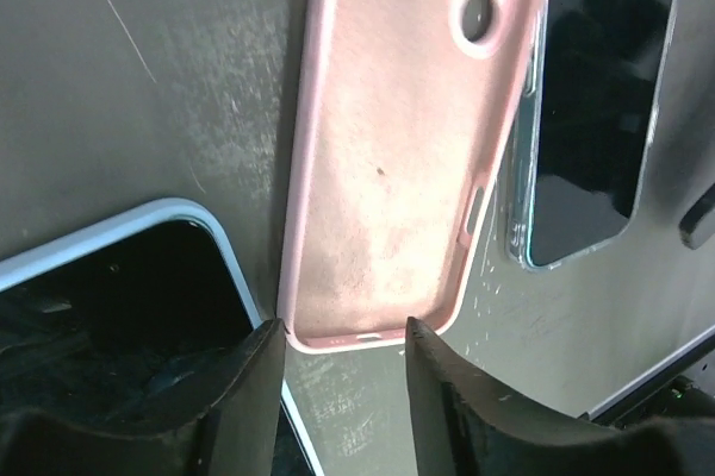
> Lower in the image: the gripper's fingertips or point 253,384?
Point 253,384
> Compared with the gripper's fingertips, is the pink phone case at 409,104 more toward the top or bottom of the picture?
Top
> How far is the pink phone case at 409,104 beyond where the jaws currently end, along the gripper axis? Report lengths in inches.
2.4
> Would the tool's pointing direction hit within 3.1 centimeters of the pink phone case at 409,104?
Nope
